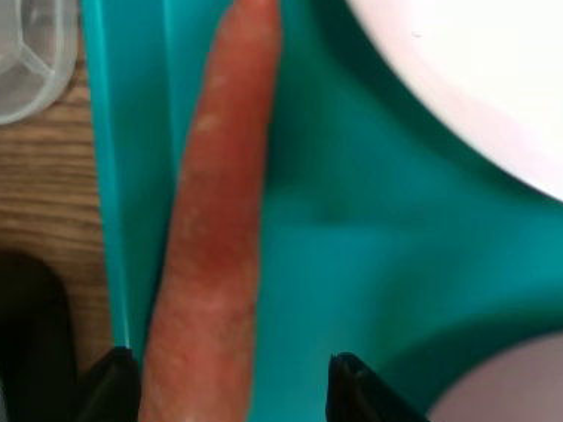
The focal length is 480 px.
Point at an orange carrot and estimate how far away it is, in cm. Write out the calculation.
Pixel: (201, 339)
Opposite edges: (173, 213), (259, 221)
Span in pixels = √((259 − 173)² + (221 − 213)²) = 86 px
Real span ≈ 2.1 cm
Depth = focal length × real span / span in pixels = 480 × 2.1 / 86 = 11.7 cm
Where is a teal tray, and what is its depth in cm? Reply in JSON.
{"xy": [433, 265], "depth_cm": 12.4}
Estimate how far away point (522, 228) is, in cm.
11.8
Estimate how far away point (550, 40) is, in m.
0.097
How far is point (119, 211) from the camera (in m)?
0.126
